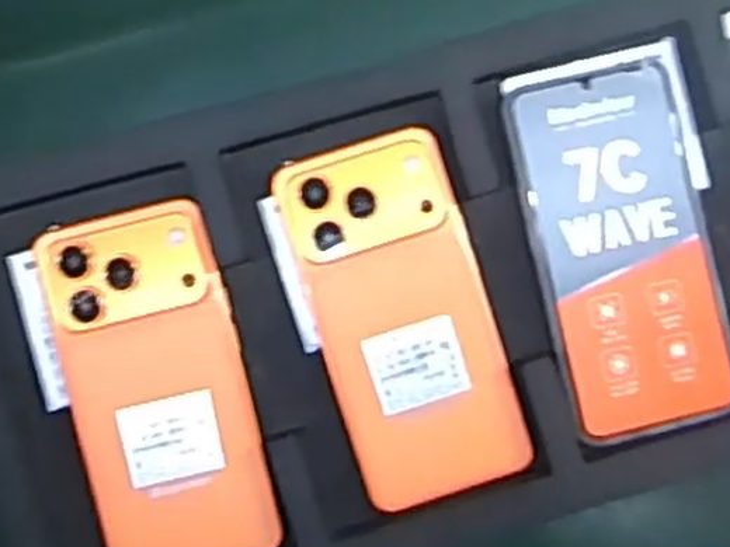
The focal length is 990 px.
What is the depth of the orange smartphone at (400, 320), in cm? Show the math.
Edge pixels: (347, 145), (458, 492)
Actual size across the line of sight ≈ 16.3 cm
Size in the image = sqrt((458 - 347)^2 + (492 - 145)^2) = 364 px
Distance from the camera = focal length * actual size / size in the image = 990 * 16.3 / 364 = 44.3 cm
